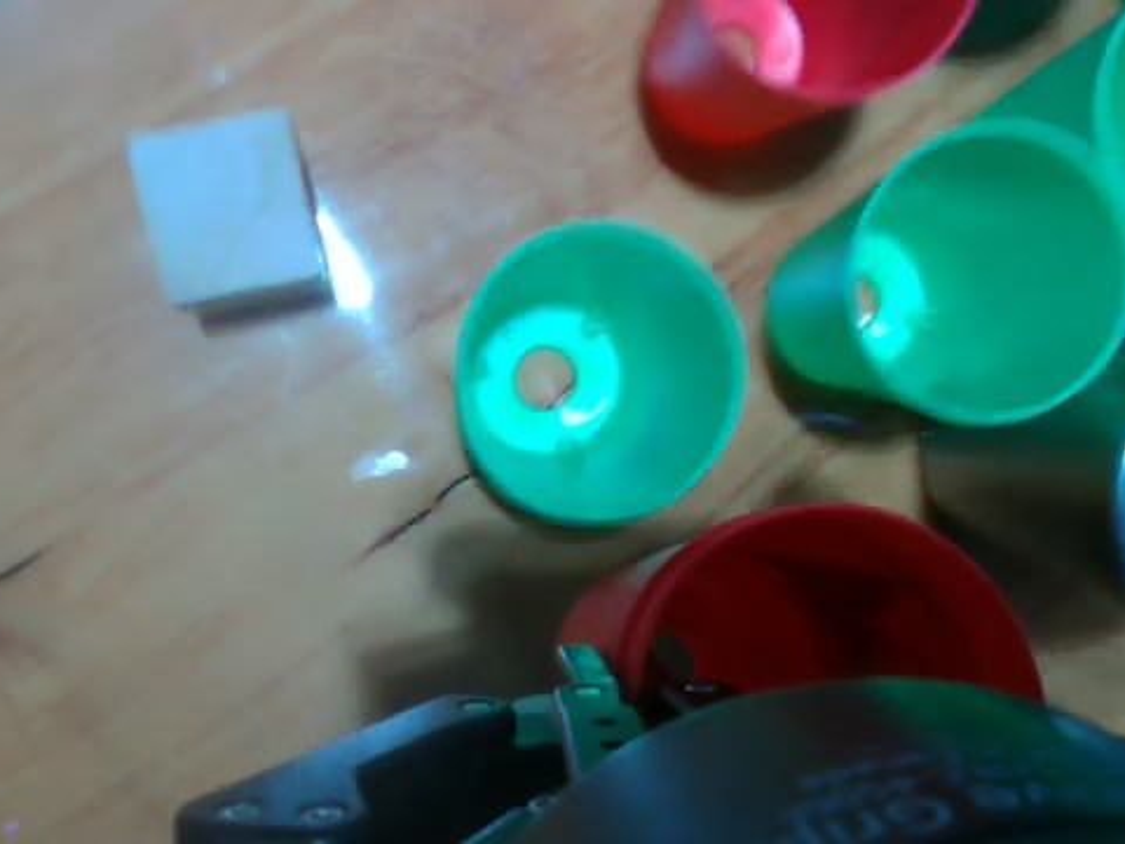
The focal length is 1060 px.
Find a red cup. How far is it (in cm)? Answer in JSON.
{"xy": [868, 45], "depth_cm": 32.5}
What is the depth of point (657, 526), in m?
0.37
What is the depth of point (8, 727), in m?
0.37
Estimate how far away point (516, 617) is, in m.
0.37
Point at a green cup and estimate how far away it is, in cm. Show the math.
Position in the image: (952, 303)
Edges: (880, 185), (1056, 404)
Apparent size = √((1056 − 880)² + (404 − 185)²) = 281 px
Real size ≈ 8.5 cm
Depth = focal length × real size / apparent size = 1060 × 8.5 / 281 = 32.1 cm
